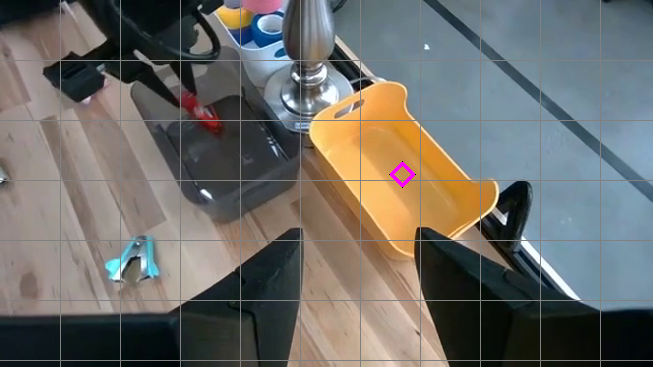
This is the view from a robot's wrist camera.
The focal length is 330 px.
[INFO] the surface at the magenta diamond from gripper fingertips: 348 millimeters.
